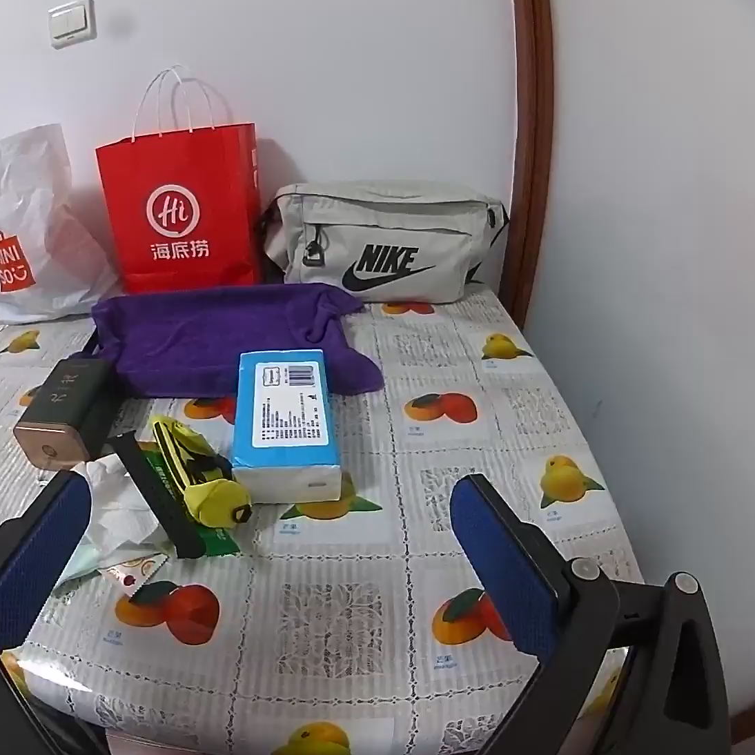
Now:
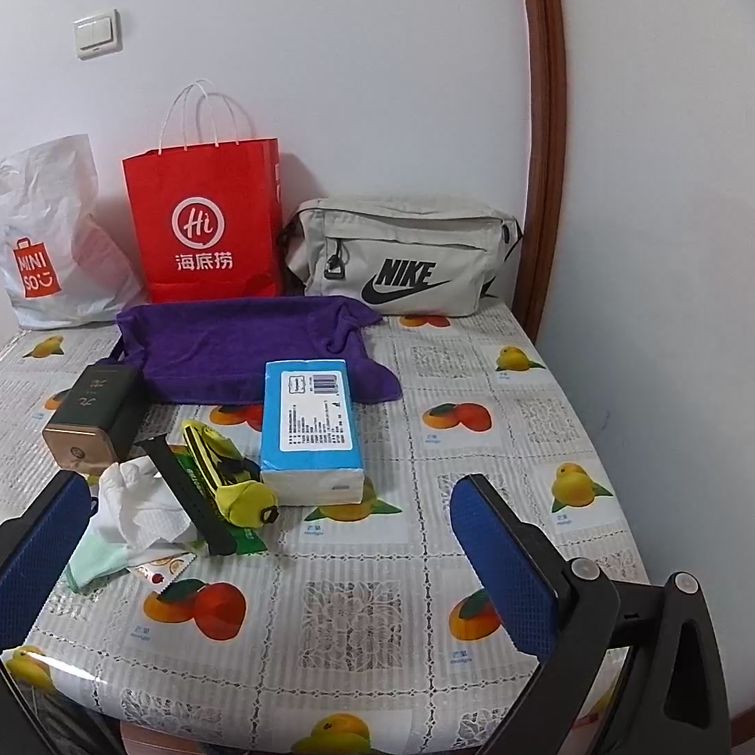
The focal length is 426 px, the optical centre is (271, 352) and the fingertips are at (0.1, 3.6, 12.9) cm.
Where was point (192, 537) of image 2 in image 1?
[162, 538]
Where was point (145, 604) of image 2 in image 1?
[117, 607]
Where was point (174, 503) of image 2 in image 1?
[141, 503]
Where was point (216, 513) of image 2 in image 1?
[185, 513]
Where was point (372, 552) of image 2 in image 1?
[351, 552]
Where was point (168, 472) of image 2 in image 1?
[136, 470]
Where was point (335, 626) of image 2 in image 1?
[313, 630]
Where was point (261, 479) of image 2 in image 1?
[232, 477]
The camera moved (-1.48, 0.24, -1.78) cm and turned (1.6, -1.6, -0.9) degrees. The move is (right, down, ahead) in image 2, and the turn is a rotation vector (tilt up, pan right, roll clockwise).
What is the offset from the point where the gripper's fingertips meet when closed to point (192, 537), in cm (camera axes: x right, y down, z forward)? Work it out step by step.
Same point in image 1: (162, 538)
Lens distortion: too large to triangulate
Estimated depth ≈ 31.1 cm
Right of the camera ≈ -6.2 cm
Down from the camera ≈ 14.6 cm
Offset = (right, down, depth) − fingertips = (-6.2, 14.6, 31.1) − (0.1, 3.6, 12.9) = (-6.3, 11.0, 18.2) cm
Between the fingers? no
